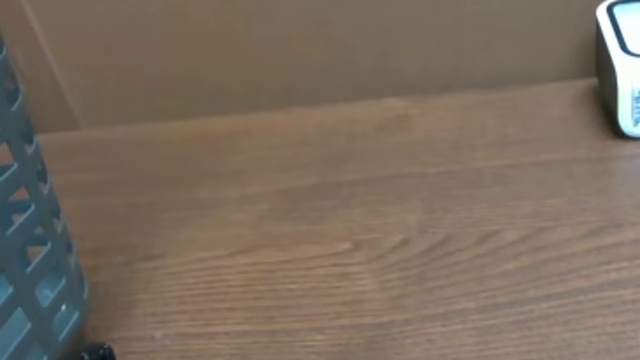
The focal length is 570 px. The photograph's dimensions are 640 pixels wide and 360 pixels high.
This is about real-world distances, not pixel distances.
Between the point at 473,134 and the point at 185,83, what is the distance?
35.5cm

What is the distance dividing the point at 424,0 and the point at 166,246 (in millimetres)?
346

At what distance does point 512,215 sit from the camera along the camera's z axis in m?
0.397

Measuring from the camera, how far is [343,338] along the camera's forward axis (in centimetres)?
33.3

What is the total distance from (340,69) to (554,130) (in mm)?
252

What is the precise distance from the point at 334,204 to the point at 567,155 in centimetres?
19.4

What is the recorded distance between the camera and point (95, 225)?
1.671 feet

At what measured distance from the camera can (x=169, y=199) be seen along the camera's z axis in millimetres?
523

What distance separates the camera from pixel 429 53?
60.6cm

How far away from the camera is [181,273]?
0.424 m

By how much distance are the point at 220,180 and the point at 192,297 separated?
0.523 ft

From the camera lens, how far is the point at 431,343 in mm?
314

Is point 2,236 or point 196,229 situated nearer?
point 2,236

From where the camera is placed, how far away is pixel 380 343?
322 millimetres

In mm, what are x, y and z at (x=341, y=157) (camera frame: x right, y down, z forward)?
(21, -21, 527)

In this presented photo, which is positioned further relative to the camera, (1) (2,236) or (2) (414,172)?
(2) (414,172)

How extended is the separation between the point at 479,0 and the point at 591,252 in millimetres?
317

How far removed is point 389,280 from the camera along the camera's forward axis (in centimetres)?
36.6

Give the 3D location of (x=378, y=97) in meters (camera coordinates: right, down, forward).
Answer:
(0.068, -0.094, 0.648)

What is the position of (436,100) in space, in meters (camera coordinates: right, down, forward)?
(0.123, -0.083, 0.591)

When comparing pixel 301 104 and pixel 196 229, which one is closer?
pixel 196 229

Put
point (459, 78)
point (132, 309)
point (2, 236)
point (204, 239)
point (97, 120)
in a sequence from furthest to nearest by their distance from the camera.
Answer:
point (97, 120), point (459, 78), point (204, 239), point (132, 309), point (2, 236)

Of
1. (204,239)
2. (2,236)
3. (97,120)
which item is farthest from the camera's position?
(97,120)
